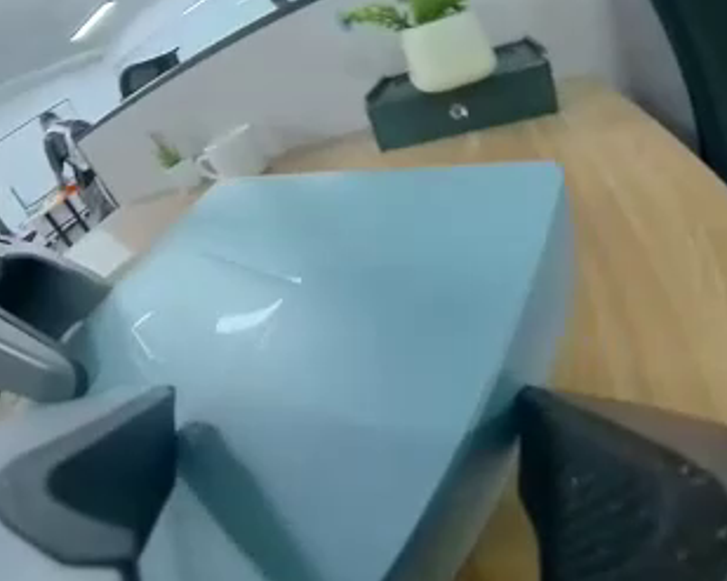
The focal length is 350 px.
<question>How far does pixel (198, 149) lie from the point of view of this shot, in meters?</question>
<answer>0.701 meters or so.</answer>
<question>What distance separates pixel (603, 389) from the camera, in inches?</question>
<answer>Close to 6.1 inches.</answer>
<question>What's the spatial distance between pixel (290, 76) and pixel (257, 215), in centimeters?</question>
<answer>53.6 centimeters</answer>
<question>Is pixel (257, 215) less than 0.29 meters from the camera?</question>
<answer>yep</answer>
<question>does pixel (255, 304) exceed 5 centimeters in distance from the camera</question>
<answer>yep</answer>
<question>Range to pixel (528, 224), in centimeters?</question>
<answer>Pixel (528, 224) sits about 8.7 centimeters away.</answer>
